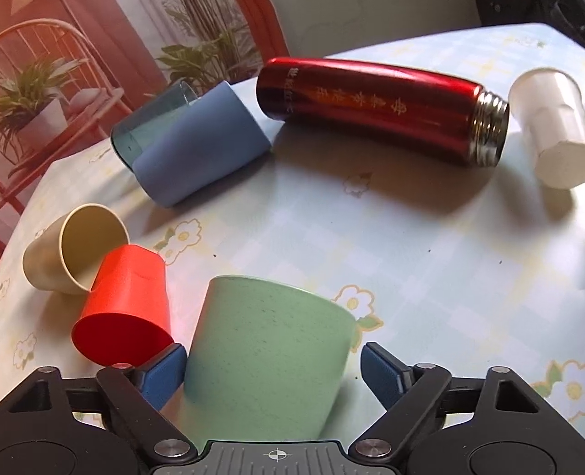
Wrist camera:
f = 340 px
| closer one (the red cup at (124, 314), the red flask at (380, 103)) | red cup |
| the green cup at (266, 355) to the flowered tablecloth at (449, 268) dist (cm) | 13 |
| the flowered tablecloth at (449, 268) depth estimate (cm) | 19 |
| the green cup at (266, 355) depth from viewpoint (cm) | 11 |
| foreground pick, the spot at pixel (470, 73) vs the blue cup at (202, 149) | blue cup at (202, 149) |
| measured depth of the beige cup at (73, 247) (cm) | 25 |
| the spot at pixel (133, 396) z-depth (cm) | 7 |
